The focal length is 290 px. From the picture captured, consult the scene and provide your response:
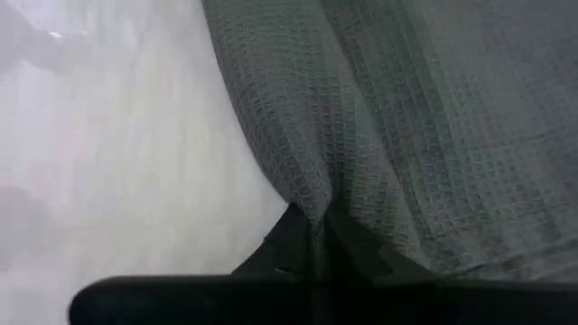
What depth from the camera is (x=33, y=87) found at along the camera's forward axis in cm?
10.8

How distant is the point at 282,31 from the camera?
114mm

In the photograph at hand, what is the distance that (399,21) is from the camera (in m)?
0.13

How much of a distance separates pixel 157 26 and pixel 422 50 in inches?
4.28

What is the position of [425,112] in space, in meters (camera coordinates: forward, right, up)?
(0.120, 0.056, 0.021)

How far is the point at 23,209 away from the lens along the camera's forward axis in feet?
0.33

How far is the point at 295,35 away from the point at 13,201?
117 mm

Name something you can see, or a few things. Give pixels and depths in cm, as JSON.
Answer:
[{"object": "cloth", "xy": [311, 195], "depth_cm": 10.1}]

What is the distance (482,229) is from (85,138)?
156 millimetres

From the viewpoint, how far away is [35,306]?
0.306 feet

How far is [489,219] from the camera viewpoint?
116 millimetres

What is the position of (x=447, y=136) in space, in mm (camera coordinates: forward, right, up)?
(119, 65, 11)

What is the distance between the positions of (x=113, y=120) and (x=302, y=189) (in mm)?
74

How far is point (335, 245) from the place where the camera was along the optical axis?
0.08 m

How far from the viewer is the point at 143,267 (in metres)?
0.10
